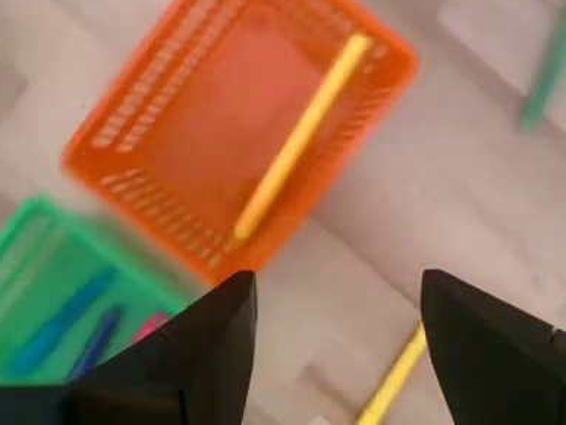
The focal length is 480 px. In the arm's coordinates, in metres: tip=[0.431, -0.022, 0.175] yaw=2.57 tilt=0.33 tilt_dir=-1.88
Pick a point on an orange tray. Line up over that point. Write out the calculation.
Orange tray: pixel (245, 106)
Where the gripper would land: (345, 233)
Gap right in the picture ≈ -0.060 m
Gap up in the picture ≈ 0.078 m
Picture right, in the arm's axes = (cos(yaw), sin(yaw)) = (cos(2.57), sin(2.57)) = (-0.841, 0.541)
Picture up, in the arm's axes = (-sin(yaw), cos(yaw)) = (-0.541, -0.841)
Move = gap right · picture right + gap up · picture up = -0.060 · (-0.841, 0.541) + 0.078 · (-0.541, -0.841) = (0.008, -0.098) m
Goal = tip + move = (0.431, -0.022) + (0.008, -0.098) = (0.439, -0.120) m
Distance to move = √(0.008² + (-0.098)²) = 0.098 m
Already lined up (within 0.02 m)? 0.098 ≥ 0.02, so no
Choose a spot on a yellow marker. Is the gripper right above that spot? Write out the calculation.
Yellow marker: pixel (377, 406)
Where the gripper would land: (345, 233)
Gap right in the picture ≈ 0.021 m
Gap up in the picture ≈ -0.112 m
Picture right, in the arm's axes = (cos(yaw), sin(yaw)) = (cos(2.57), sin(2.57)) = (-0.841, 0.541)
Picture up, in the arm's axes = (-sin(yaw), cos(yaw)) = (-0.541, -0.841)
Move = gap right · picture right + gap up · picture up = 0.021 · (-0.841, 0.541) + (-0.112) · (-0.541, -0.841) = (0.043, 0.106) m
Goal = tip + move = (0.431, -0.022) + (0.043, 0.106) = (0.474, 0.084) m
Distance to move = √(0.043² + 0.106²) = 0.114 m
Lined up (within 0.02 m)? 0.114 ≥ 0.02, so no
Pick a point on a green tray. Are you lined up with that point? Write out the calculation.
Green tray: pixel (19, 304)
Where the gripper would land: (345, 233)
Gap right in the picture ≈ -0.203 m
Gap up in the picture ≈ -0.044 m
Picture right, in the arm's axes = (cos(yaw), sin(yaw)) = (cos(2.57), sin(2.57)) = (-0.841, 0.541)
Picture up, in the arm's axes = (-sin(yaw), cos(yaw)) = (-0.541, -0.841)
Move = gap right · picture right + gap up · picture up = -0.203 · (-0.841, 0.541) + (-0.044) · (-0.541, -0.841) = (0.195, -0.073) m
Goal = tip + move = (0.431, -0.022) + (0.195, -0.073) = (0.626, -0.095) m
Distance to move = √(0.195² + (-0.073)²) = 0.208 m
Lined up (within 0.02 m)? 0.208 ≥ 0.02, so no
